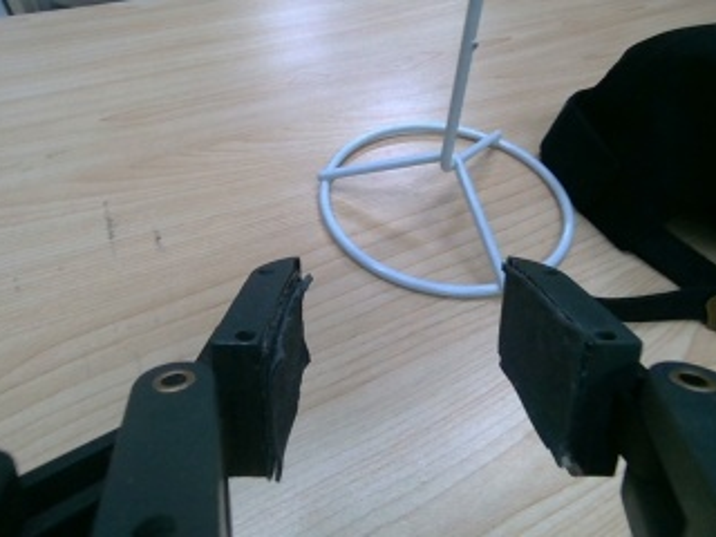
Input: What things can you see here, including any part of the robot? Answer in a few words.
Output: Black gripper fingers, white wire stand, black fabric item, wooden table
Input: I want to know how far the point seen at <705, 124> is from the camera.
Output: 22.6 centimeters
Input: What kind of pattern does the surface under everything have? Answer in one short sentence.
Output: It has a light wood-grain pattern with a few small dark scuff marks.
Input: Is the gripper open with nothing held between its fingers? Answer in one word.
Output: Yes
